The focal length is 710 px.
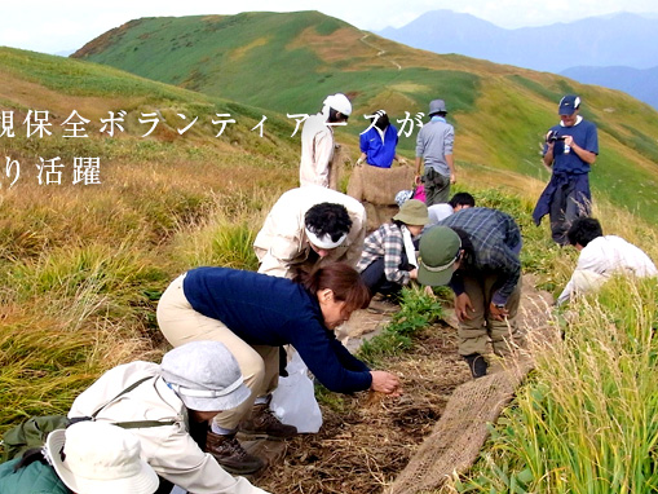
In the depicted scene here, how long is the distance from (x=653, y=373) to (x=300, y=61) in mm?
65574

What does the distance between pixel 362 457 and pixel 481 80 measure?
185 ft

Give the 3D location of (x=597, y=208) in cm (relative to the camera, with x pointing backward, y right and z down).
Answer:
(-1013, 370, -53)

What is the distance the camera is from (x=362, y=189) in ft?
26.4

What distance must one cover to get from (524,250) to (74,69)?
38.9m

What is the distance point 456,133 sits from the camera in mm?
45138

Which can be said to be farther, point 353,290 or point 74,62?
point 74,62

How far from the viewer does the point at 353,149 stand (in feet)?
102

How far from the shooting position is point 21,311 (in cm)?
392

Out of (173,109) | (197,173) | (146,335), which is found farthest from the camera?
(173,109)

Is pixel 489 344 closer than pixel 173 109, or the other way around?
pixel 489 344

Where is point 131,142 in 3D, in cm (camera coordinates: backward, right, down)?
(-1680, -479, -252)

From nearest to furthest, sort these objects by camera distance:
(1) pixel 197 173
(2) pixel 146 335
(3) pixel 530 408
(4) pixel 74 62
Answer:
(3) pixel 530 408
(2) pixel 146 335
(1) pixel 197 173
(4) pixel 74 62

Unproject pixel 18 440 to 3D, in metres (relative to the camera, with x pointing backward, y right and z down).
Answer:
(-2.55, -1.16, 0.72)

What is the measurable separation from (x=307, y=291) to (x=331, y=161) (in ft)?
12.0

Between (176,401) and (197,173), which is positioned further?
(197,173)

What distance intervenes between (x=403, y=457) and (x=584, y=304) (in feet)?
4.20

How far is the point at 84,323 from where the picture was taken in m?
4.31

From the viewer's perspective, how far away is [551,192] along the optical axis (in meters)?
8.61

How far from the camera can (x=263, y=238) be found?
4.66 meters

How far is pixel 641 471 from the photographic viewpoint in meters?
2.51

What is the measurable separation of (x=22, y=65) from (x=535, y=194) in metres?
35.2

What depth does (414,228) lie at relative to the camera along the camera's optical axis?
551 cm
